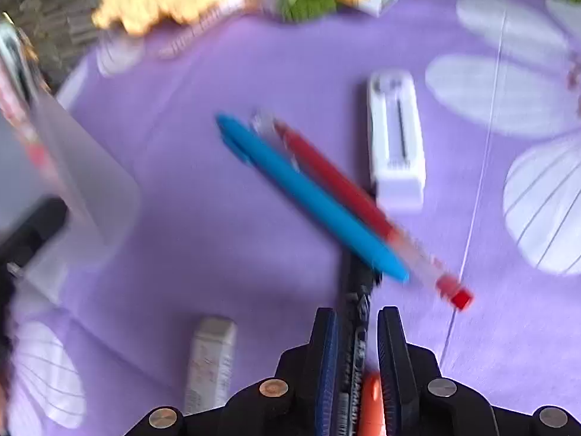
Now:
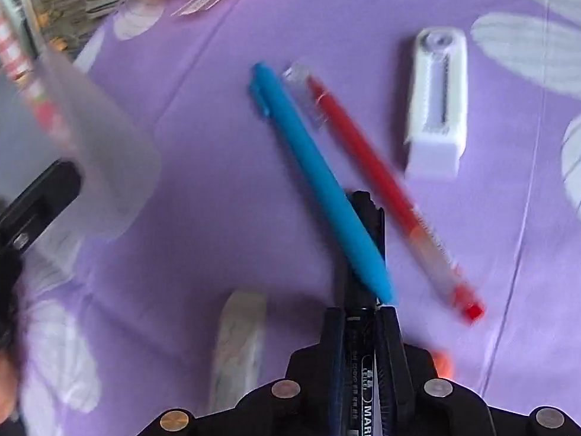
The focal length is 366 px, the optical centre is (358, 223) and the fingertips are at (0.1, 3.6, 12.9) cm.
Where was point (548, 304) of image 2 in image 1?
[489, 329]
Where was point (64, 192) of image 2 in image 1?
[52, 225]
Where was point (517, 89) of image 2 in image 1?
[465, 131]
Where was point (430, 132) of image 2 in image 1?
[394, 167]
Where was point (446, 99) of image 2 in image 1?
[403, 137]
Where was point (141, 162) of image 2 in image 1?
[123, 197]
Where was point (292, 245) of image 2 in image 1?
[262, 275]
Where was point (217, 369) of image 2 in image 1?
[190, 388]
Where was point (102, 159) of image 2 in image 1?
[87, 196]
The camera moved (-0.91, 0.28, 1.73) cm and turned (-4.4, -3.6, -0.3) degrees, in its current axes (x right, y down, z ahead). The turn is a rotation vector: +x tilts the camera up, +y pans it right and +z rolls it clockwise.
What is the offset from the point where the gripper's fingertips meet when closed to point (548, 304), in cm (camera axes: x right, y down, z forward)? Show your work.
Match in image 1: (489, 329)
Lens distortion: too large to triangulate
Depth by eye ≈ 12.2 cm
Right of the camera ≈ 7.2 cm
Down from the camera ≈ 3.0 cm
Offset = (right, down, depth) - fingertips = (7.2, 3.0, 12.2) - (0.1, 3.6, 12.9) = (7.1, -0.6, -0.7) cm
Is that point where the fingertips would close? no
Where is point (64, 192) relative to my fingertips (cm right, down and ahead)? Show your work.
Match in image 1: (52, 225)
Lens distortion: too large to triangulate
Depth by eye ≈ 11.4 cm
Right of the camera ≈ -12.0 cm
Down from the camera ≈ -1.3 cm
Offset = (right, down, depth) - fingertips = (-12.0, -1.3, 11.4) - (0.1, 3.6, 12.9) = (-12.1, -4.9, -1.5) cm
Is that point where the fingertips would close? no
